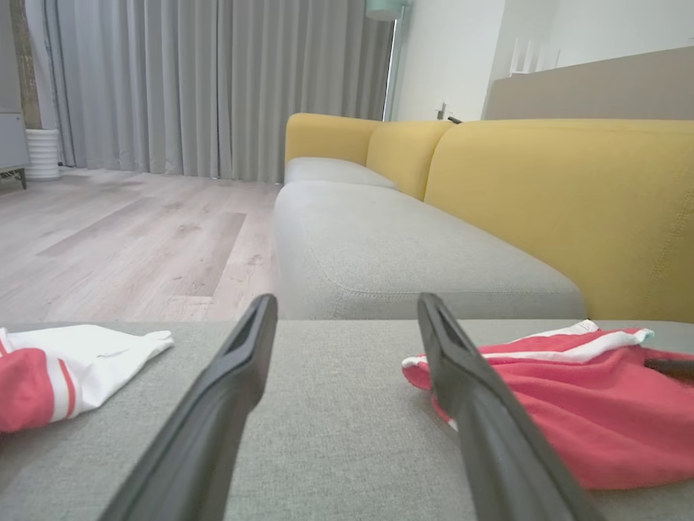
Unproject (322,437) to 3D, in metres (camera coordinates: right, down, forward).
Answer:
(-0.016, 0.117, 0.227)

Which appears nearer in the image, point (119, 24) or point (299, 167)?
point (299, 167)

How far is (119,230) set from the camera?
172.6 centimetres

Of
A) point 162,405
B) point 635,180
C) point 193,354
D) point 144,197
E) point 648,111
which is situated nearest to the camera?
point 162,405

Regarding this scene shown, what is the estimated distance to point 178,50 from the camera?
10.202ft

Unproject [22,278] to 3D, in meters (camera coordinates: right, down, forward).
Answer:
(-1.105, 0.059, 1.161)

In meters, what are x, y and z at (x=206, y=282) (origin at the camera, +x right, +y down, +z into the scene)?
(-0.517, 0.083, 1.296)

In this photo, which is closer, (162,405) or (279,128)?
(162,405)

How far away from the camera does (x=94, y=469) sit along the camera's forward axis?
0.188m

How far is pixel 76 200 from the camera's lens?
2.167 meters

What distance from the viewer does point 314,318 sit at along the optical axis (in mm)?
600

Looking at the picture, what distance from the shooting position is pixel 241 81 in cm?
328.4

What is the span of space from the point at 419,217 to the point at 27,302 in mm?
1194

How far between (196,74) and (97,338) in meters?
3.567

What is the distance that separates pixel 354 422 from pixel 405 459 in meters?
0.042

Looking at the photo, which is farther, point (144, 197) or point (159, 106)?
point (159, 106)

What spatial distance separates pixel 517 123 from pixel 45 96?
3.673 meters

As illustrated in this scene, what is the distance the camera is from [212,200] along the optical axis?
8.458ft

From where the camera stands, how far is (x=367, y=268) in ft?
2.062

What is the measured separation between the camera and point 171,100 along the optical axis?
10.582 feet

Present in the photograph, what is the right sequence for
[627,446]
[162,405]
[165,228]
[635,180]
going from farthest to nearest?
[165,228], [635,180], [162,405], [627,446]

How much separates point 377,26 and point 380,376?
3817mm

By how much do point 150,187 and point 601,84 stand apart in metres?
2.863
